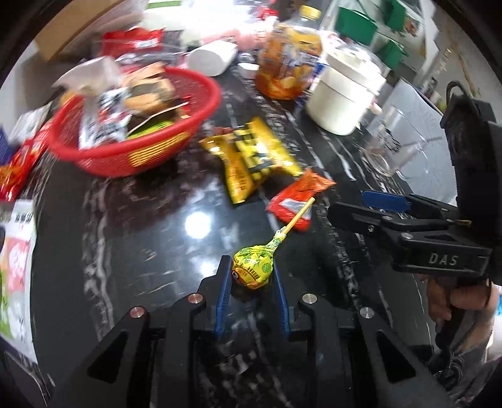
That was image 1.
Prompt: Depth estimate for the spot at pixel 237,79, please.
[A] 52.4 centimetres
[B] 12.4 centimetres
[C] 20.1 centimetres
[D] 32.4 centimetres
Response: D

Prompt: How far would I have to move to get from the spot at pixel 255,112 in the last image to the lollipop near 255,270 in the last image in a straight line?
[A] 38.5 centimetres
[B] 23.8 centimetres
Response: B

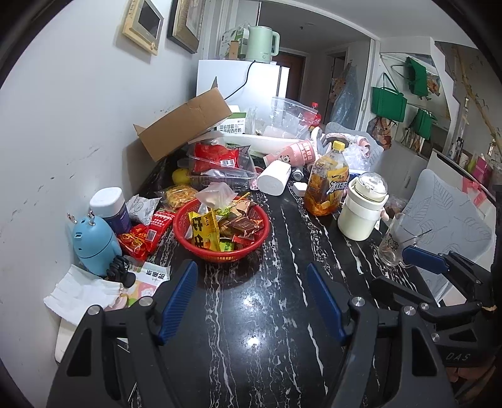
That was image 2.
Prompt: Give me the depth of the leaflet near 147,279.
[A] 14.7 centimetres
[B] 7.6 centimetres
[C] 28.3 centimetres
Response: C

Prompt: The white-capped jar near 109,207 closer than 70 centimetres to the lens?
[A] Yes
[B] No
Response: A

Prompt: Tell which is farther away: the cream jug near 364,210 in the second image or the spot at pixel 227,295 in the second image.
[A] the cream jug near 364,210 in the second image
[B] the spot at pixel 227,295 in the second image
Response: A

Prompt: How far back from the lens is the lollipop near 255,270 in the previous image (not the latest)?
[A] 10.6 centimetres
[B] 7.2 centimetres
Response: A

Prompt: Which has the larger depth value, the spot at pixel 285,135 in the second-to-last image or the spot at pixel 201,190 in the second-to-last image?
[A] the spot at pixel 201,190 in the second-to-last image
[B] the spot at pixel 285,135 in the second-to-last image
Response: B

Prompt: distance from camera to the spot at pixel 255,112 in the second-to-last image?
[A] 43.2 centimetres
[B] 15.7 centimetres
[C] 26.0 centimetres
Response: C

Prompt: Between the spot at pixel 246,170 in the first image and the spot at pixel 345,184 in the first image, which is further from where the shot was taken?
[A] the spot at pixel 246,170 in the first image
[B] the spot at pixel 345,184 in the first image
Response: B

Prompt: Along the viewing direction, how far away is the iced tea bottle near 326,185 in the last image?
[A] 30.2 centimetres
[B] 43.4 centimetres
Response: B

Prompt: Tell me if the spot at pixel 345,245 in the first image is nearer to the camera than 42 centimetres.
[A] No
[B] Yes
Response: B

